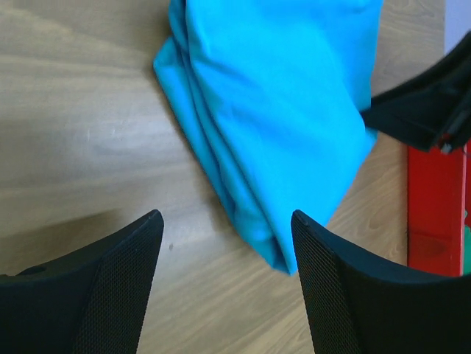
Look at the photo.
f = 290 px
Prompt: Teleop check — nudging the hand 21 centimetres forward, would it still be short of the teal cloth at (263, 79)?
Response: No

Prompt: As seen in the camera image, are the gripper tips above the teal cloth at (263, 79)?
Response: No

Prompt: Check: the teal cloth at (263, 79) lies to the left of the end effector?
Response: No

